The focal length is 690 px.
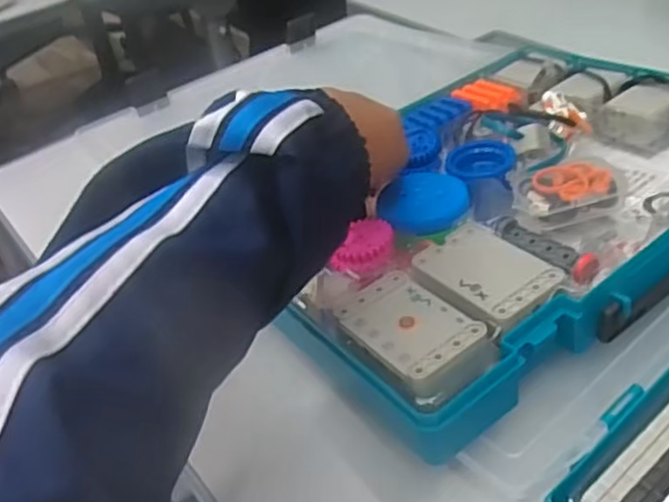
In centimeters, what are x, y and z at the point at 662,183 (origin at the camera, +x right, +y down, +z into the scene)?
(22.7, -4.7, 47.8)

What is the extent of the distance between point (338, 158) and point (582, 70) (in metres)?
0.33

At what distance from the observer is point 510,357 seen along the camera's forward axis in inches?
13.25

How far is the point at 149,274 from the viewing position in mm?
240

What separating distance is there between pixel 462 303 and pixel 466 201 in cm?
10.4

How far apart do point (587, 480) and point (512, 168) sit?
0.23 meters

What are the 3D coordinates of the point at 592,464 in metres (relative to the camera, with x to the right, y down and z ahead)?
(0.117, 0.097, 0.312)

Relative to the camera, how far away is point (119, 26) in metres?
1.80

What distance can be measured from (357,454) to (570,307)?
0.14 meters

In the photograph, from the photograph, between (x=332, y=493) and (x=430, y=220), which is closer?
(x=332, y=493)

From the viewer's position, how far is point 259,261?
0.28m

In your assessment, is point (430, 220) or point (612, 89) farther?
point (612, 89)

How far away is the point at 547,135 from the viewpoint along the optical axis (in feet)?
1.61

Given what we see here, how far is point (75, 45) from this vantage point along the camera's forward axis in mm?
2422

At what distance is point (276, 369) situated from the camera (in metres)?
0.43

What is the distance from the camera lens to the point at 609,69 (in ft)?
1.82

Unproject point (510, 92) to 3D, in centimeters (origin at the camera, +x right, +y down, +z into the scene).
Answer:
(14.5, -13.1, 56.7)

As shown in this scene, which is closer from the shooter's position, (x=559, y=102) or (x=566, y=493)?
(x=566, y=493)

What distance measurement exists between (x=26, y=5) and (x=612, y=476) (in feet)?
3.42

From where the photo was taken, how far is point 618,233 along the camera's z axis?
44.6 cm

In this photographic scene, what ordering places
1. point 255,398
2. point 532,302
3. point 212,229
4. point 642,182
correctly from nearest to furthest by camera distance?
point 212,229, point 532,302, point 255,398, point 642,182

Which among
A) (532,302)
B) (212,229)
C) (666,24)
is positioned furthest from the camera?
(666,24)

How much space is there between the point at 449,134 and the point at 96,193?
296mm
